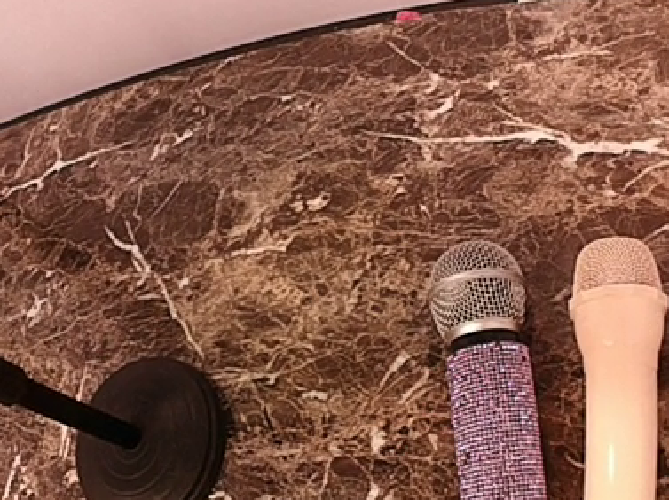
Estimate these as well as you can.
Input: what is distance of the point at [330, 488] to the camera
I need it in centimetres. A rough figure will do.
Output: Around 31 cm.
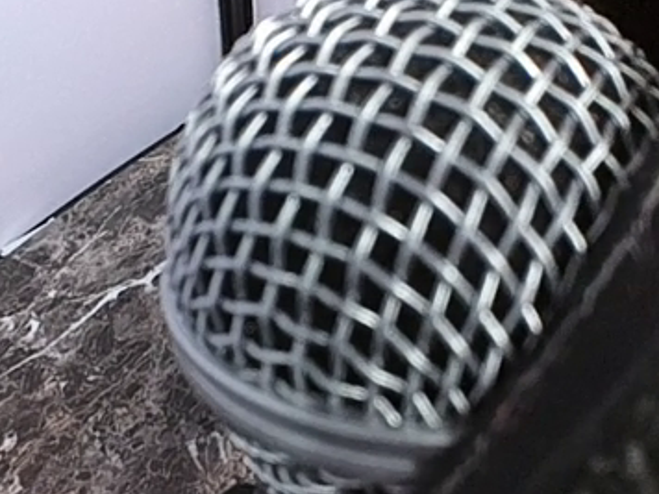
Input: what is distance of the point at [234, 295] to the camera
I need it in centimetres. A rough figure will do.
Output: Around 4 cm.
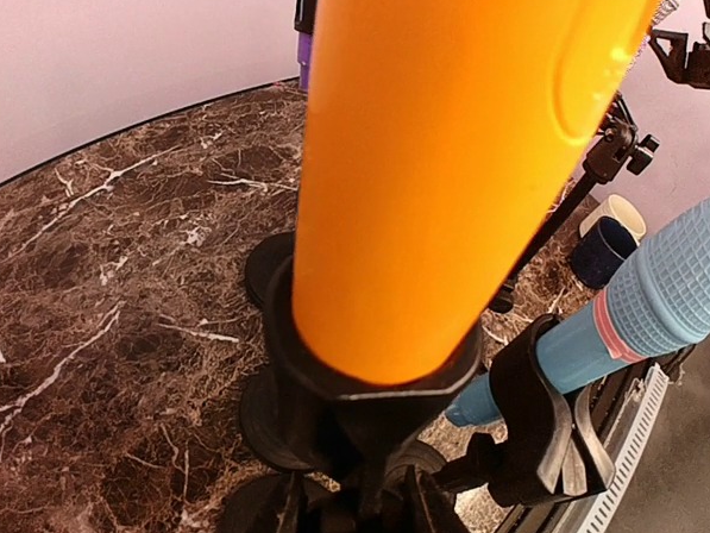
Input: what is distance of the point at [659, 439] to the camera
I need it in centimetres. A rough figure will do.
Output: Around 43 cm.
